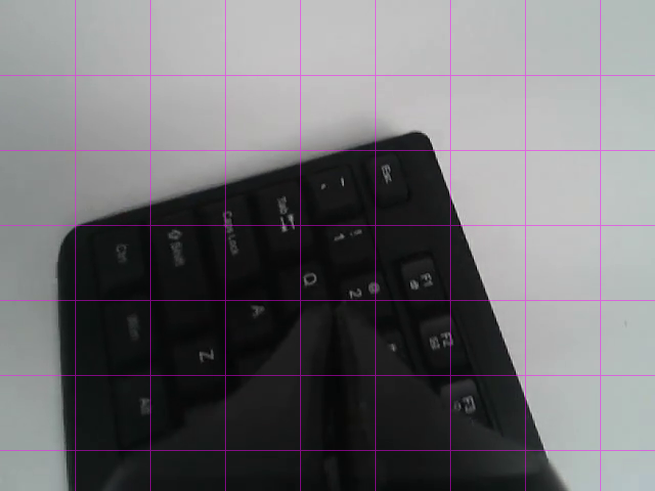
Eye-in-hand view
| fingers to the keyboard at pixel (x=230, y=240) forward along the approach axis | 5.9 cm. |
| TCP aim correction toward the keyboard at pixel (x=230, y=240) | Left 3.4 cm, up 0.8 cm. |
